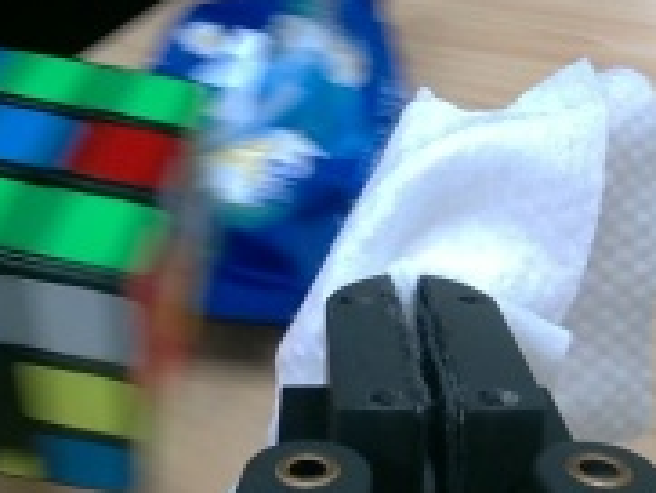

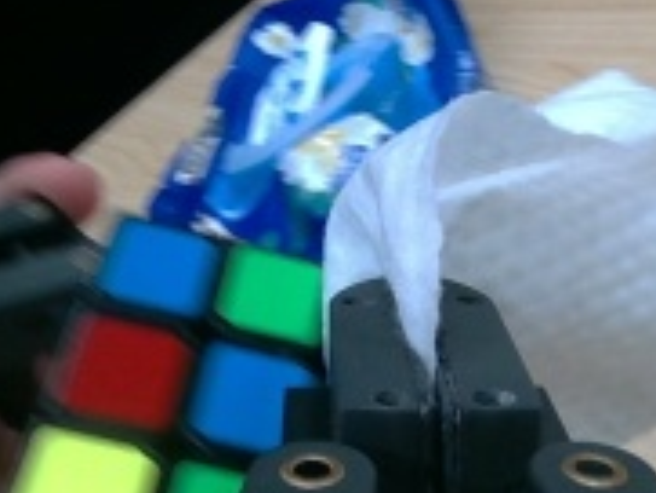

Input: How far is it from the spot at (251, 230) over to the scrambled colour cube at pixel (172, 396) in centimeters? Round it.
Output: Approx. 18cm.
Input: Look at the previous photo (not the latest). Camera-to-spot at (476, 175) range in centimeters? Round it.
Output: Approx. 12cm.
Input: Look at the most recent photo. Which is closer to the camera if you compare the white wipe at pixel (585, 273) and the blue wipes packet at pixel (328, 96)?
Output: The white wipe.
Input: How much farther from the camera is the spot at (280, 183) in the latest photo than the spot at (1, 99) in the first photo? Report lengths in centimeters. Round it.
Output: 17cm.
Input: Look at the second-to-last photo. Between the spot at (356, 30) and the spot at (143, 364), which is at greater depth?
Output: The spot at (356, 30).
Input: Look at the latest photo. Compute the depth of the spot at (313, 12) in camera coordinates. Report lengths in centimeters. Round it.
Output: Approx. 39cm.
